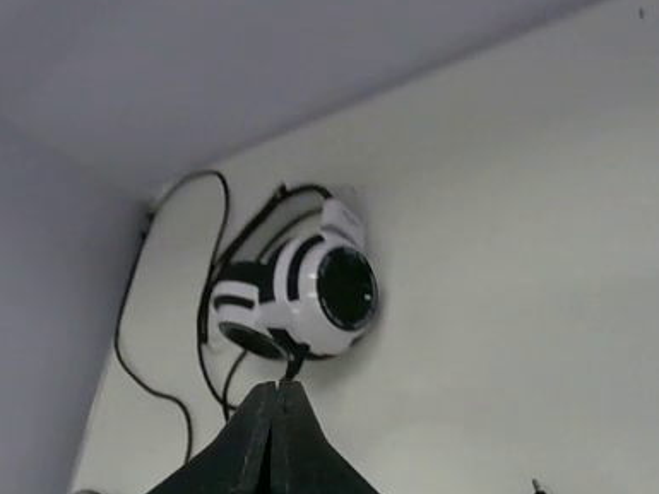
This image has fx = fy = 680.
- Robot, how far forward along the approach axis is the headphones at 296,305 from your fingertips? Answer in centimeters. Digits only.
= 24.2
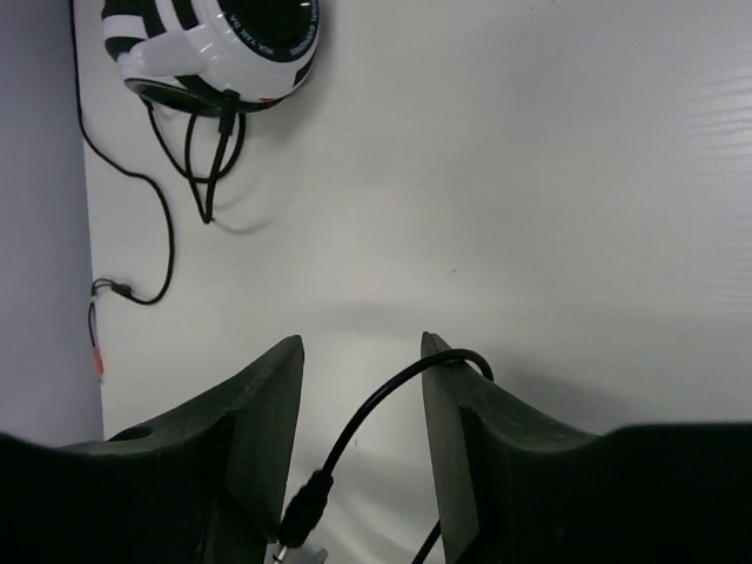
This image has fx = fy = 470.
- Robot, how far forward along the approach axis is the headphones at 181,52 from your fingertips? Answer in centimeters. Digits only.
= 16.2
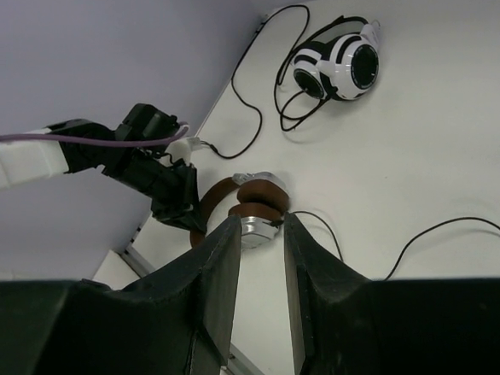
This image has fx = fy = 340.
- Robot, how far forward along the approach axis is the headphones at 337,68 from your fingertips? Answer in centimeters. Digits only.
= 35.8
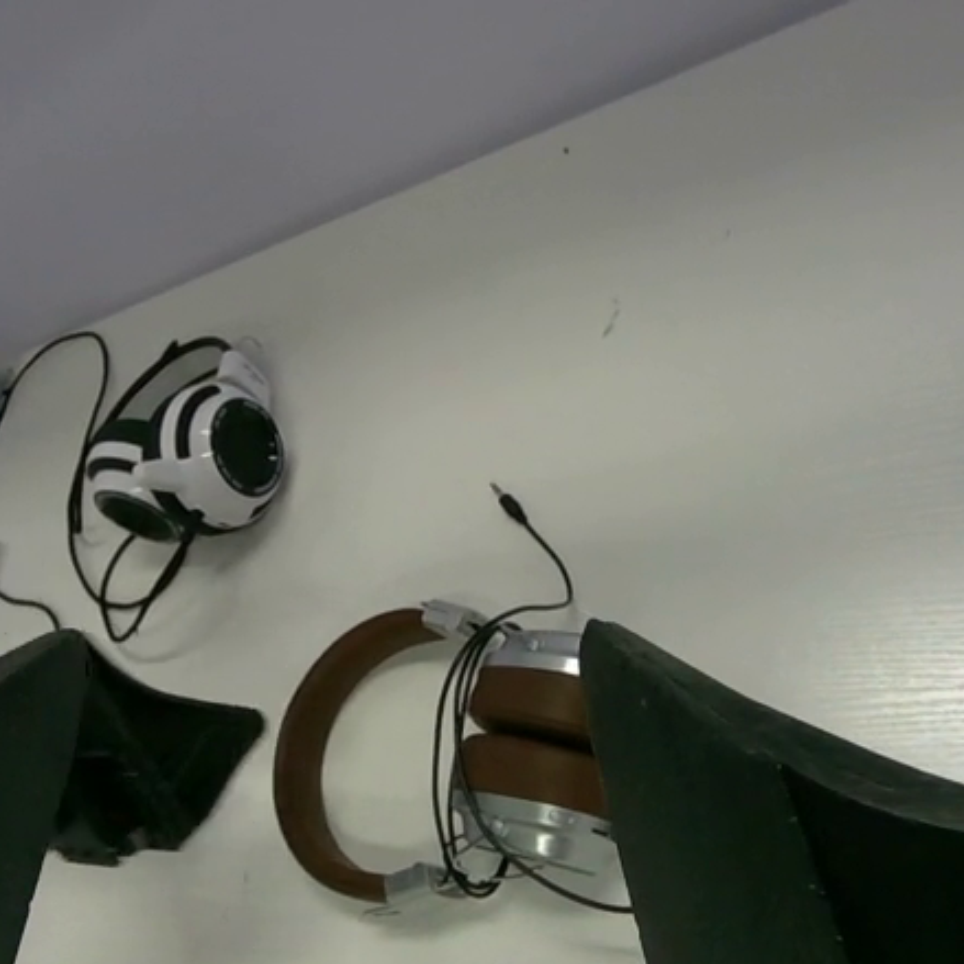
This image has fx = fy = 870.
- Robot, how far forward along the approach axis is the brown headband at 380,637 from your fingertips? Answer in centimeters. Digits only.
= 18.6
